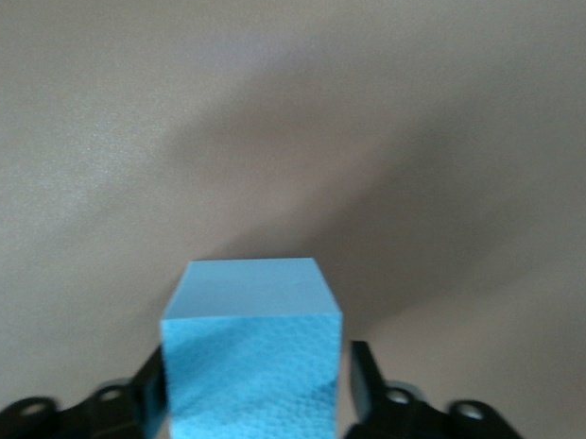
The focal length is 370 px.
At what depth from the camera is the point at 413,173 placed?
0.576ft

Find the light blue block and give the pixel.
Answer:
(252, 344)

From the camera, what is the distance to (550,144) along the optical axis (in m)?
0.18

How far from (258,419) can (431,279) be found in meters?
0.11

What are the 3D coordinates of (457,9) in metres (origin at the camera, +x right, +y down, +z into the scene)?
(0.073, -0.093, 0.161)

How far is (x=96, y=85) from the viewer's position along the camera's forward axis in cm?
15.3

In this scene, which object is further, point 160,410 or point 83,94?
point 83,94

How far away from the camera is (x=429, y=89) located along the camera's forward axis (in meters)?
0.17

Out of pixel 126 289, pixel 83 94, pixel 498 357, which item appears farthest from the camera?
pixel 498 357

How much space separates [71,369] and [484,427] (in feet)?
0.60

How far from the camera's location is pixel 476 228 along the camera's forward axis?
18.5 cm

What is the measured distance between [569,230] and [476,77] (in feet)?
0.32

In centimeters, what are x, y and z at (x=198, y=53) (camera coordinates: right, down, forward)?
(-4.0, -7.1, 15.5)

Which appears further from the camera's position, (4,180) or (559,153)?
(559,153)

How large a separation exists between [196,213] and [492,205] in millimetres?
146

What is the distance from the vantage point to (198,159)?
0.16m

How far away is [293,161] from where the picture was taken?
0.554 ft

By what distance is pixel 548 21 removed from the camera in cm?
16.6
